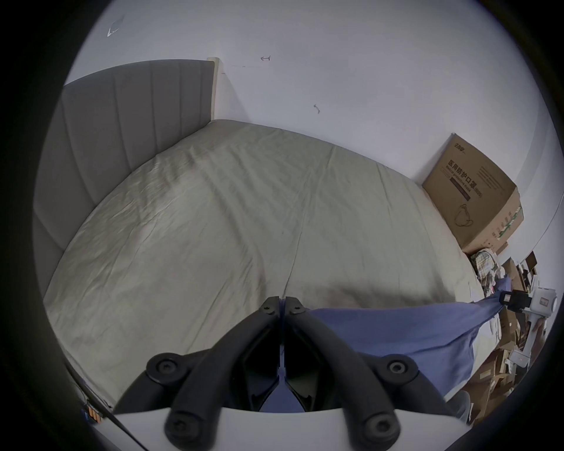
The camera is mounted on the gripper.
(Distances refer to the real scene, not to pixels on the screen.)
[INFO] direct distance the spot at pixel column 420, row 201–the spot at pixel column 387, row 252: 60.2 cm
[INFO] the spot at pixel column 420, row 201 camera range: 69.5 cm
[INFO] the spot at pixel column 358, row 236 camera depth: 39.2 cm
